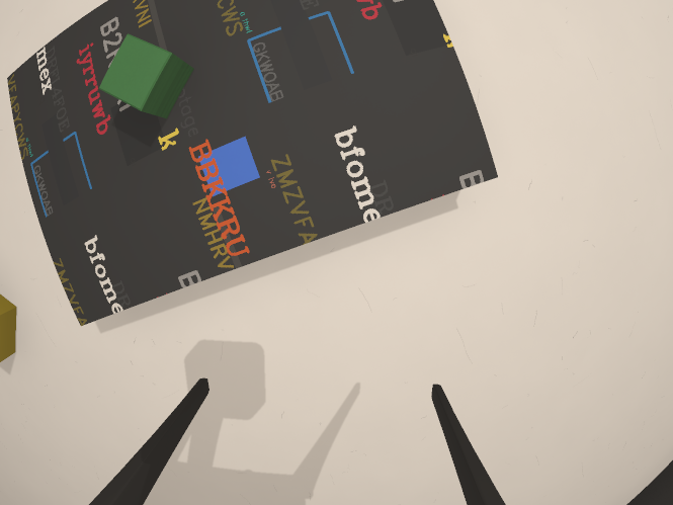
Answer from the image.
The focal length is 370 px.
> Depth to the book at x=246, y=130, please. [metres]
Approx. 0.143 m
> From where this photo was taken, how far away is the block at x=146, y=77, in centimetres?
Approx. 11.4 cm
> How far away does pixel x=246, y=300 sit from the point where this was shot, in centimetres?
Approx. 19.4 cm
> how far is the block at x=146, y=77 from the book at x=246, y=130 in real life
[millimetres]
Approx. 47 mm
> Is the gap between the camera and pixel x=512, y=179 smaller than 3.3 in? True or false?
False
